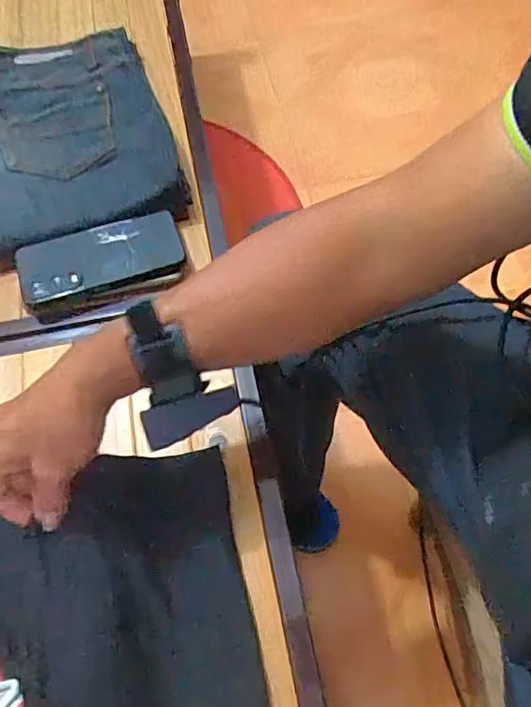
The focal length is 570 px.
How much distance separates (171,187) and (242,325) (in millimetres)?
301

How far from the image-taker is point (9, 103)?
70.2 centimetres

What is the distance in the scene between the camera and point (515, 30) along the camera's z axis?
4.674ft

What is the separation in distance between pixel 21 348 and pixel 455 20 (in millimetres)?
1385

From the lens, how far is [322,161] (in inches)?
52.26

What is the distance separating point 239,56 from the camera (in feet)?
4.650

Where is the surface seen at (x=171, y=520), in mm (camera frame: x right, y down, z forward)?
(-74, 136, 459)

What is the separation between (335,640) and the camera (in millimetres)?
748

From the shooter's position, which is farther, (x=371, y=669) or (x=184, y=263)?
(x=371, y=669)

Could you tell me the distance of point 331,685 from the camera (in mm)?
719

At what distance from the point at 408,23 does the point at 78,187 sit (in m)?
1.116

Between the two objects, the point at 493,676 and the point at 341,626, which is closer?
the point at 493,676

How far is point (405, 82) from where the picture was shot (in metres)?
1.332

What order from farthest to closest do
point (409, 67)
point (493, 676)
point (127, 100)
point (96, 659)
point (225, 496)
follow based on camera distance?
point (409, 67) > point (127, 100) > point (493, 676) > point (225, 496) > point (96, 659)

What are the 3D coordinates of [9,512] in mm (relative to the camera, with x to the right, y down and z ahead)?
(-186, 118, 431)

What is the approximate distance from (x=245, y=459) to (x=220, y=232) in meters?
0.889

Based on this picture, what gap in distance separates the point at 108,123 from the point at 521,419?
55.4 cm

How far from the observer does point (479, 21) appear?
1.442m

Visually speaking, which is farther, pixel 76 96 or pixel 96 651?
pixel 76 96

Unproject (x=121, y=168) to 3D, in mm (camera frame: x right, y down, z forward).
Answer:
(-154, -200, 653)

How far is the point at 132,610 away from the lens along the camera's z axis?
425mm

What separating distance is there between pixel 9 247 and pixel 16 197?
58mm

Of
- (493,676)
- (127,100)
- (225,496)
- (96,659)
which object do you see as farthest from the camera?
(127,100)
